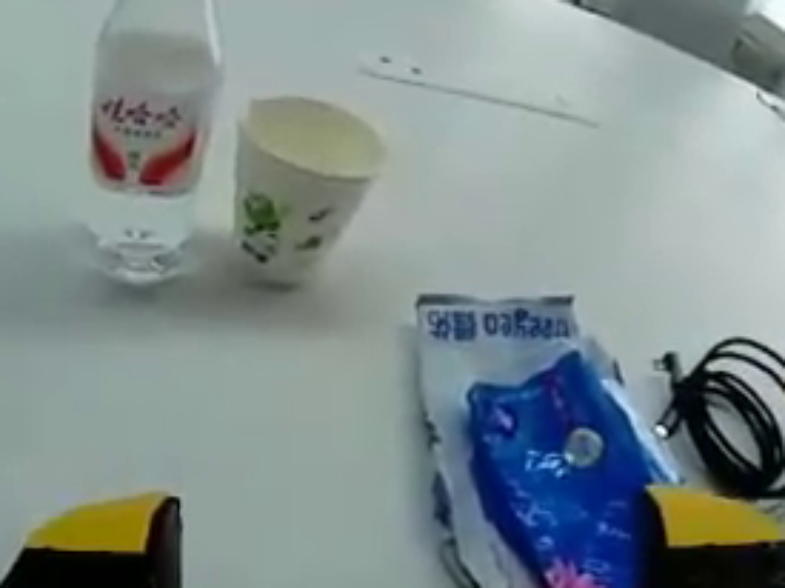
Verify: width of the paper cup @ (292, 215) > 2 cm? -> Yes.
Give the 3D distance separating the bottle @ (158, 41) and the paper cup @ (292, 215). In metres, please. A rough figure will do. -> 0.11 m.
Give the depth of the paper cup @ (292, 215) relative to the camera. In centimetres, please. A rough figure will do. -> 28 cm.
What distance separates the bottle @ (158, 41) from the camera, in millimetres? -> 203 mm.
